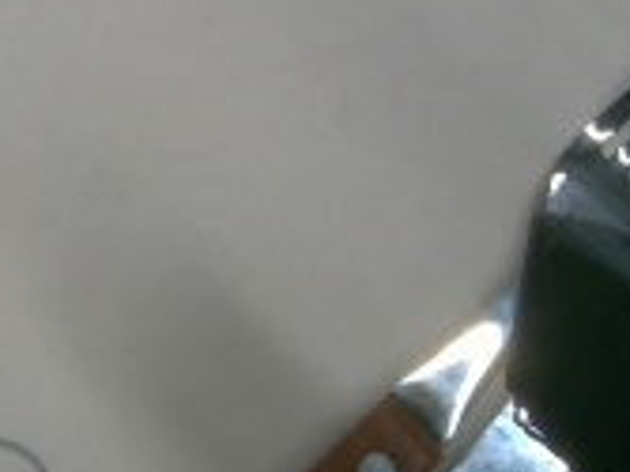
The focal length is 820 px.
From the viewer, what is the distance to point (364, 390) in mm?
156

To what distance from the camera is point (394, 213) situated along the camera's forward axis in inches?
6.47

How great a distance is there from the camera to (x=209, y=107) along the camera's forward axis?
0.161 m

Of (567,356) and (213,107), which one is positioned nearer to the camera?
(567,356)

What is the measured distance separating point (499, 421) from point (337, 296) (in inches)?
1.38

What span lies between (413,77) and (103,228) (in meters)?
0.068

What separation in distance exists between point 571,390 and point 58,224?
3.68 inches

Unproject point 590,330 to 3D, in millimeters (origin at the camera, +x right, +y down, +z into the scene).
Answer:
(28, 10, 95)

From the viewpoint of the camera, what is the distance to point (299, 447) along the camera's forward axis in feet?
0.499

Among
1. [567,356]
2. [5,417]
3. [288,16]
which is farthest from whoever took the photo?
[288,16]

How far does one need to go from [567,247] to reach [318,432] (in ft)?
0.231

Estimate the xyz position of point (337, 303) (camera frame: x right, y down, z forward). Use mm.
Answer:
(3, 12, 159)

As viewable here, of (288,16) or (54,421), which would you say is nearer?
(54,421)

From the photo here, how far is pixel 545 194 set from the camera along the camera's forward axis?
171mm

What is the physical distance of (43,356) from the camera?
14.6 cm

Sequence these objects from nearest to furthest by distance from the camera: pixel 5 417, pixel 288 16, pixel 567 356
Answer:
pixel 567 356 → pixel 5 417 → pixel 288 16

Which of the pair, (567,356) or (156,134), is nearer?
(567,356)

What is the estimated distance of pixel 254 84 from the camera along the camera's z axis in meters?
0.164

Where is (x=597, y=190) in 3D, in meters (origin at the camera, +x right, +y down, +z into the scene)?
(0.052, -0.009, 0.172)

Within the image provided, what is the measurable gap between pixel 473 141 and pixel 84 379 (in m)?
0.088

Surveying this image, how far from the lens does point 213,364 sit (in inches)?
5.97

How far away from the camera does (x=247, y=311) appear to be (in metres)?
0.155
